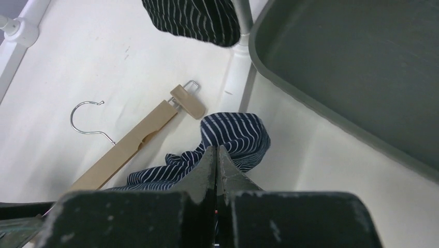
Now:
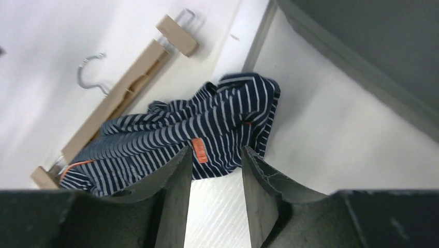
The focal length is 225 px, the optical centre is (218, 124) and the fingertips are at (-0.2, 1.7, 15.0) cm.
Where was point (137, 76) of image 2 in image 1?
[152, 131]
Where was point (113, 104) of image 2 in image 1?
[127, 153]
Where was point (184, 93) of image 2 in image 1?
[192, 145]
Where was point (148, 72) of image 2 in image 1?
[161, 128]
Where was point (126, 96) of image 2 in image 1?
[139, 147]
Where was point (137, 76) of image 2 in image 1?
[152, 131]
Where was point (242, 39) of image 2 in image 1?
[234, 93]
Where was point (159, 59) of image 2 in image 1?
[170, 118]
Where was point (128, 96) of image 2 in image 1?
[141, 147]
